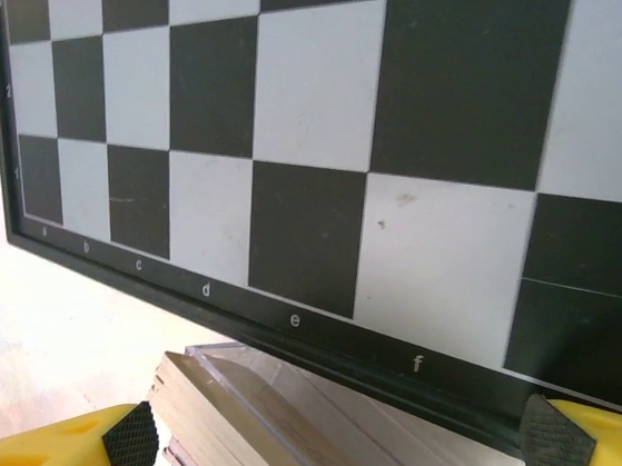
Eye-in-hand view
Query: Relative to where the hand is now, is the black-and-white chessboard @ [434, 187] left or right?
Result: right
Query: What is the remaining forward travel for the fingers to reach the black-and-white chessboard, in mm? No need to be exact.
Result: ~31 millimetres
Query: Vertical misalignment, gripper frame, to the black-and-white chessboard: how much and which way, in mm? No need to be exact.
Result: up 43 millimetres
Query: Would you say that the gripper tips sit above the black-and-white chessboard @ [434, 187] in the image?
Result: no
